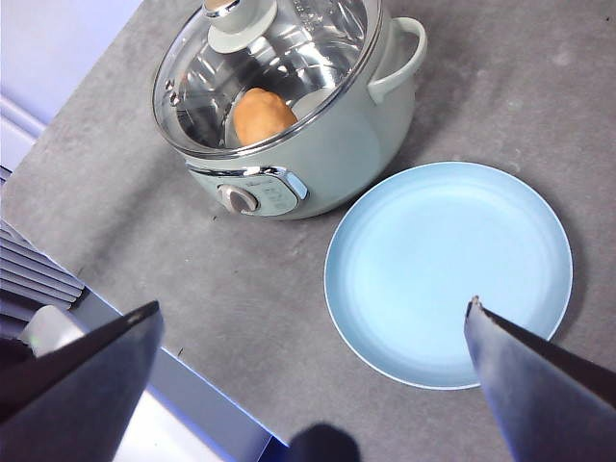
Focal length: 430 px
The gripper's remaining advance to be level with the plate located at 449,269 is 22.9 cm.
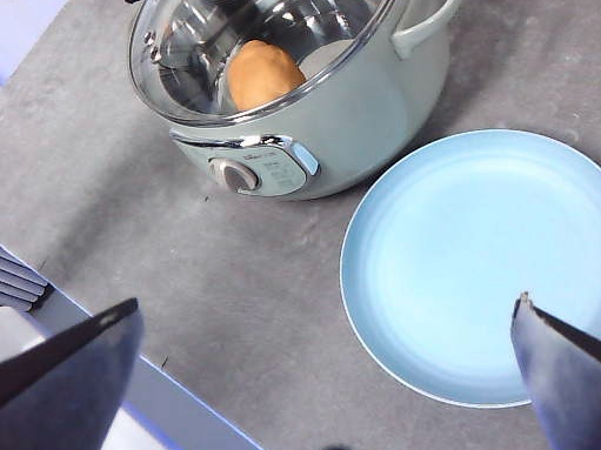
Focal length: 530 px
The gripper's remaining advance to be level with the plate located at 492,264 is 22.6 cm.
